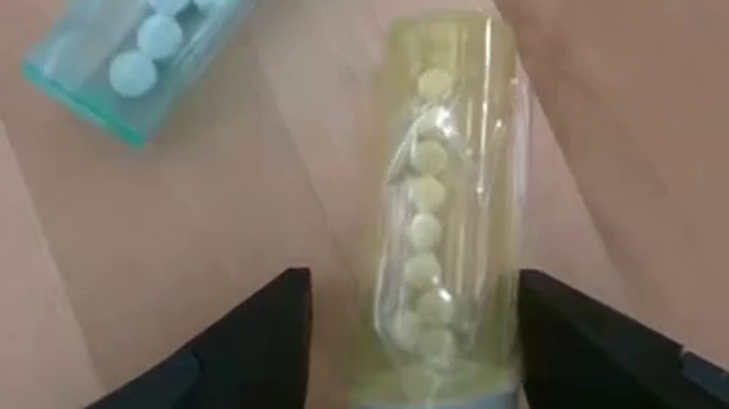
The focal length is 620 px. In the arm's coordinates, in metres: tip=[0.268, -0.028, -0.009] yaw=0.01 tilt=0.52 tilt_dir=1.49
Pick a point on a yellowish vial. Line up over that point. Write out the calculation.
Yellowish vial: at (431, 223)
Spot straight below the gripper: (420, 306)
Gap right in the image ≈ 0.001 m
Gap up in the image ≈ 0.014 m
Image right, in the arm's axes = (cos(yaw), sin(yaw)) = (cos(0.01), sin(0.01)) = (1.000, 0.010)
Image up, in the arm's axes = (-sin(yaw), cos(yaw)) = (-0.010, 1.000)
Move = gap right · image right + gap up · image up = 0.001 · (1.000, 0.010) + 0.014 · (-0.010, 1.000) = (0.001, 0.014) m
Goal = tip + move = (0.268, -0.028) + (0.001, 0.014) = (0.269, -0.014) m
Distance to move = √(0.001² + 0.014²) = 0.014 m
Lined up before moving (within 0.02 m)? 0.014 < 0.02, so yes
